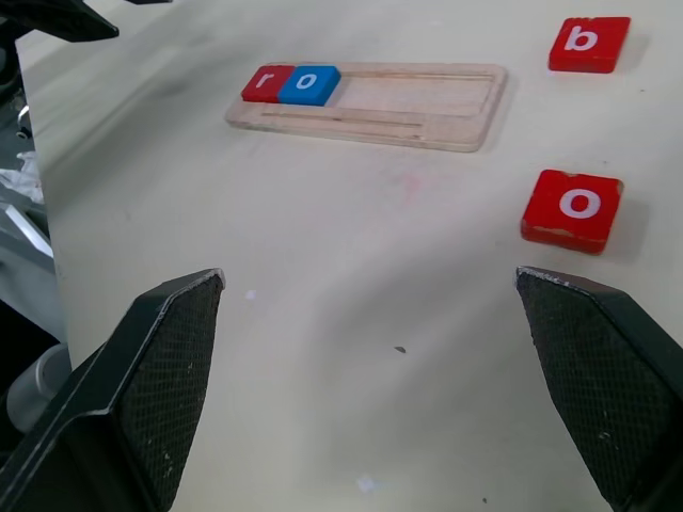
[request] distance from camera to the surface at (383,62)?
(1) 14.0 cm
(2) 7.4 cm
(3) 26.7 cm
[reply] 3
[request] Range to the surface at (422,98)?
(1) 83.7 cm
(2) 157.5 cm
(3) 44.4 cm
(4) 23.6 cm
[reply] 4
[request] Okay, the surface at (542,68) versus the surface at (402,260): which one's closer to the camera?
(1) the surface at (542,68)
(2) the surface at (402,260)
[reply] 2
